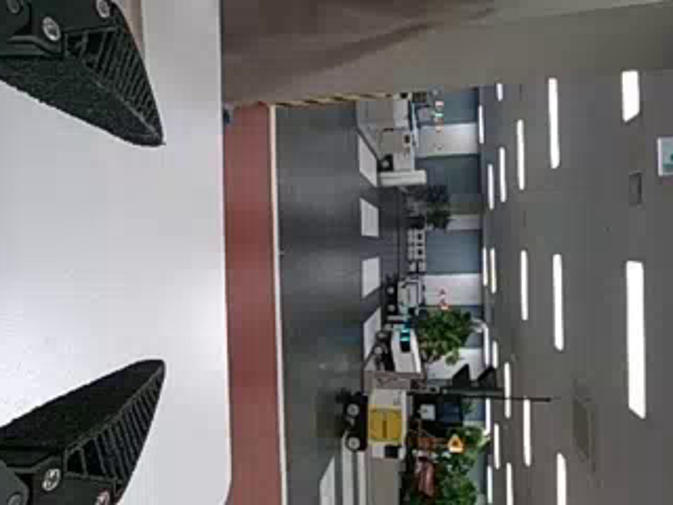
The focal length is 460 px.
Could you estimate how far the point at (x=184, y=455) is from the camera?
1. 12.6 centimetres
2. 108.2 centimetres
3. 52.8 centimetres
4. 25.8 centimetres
3
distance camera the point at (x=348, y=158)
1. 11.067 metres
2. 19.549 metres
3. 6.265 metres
3
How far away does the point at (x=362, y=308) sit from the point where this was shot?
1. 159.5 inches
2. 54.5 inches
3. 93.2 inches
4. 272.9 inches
4
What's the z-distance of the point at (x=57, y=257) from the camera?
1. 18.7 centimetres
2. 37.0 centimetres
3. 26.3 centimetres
2
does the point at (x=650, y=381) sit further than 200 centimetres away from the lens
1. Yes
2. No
1
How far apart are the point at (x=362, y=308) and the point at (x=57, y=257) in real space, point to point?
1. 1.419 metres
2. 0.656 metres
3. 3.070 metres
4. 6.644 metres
4
